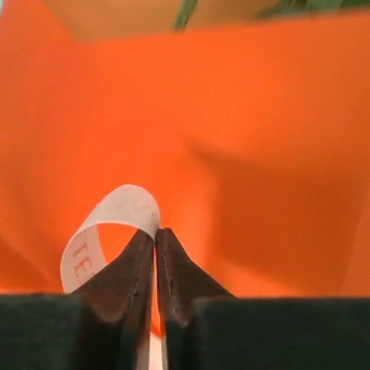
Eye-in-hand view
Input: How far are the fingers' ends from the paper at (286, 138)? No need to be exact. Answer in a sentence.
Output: The gap between the jaw tips and the paper at (286, 138) is about 63 mm.
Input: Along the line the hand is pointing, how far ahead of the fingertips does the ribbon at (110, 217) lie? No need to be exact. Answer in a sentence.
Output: The fingertips would draw even with the ribbon at (110, 217) after a forward move of 6 mm.
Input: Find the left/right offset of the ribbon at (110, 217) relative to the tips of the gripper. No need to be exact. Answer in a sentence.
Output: The left-right offset of the ribbon at (110, 217) with respect to the end effector is 17 mm left.
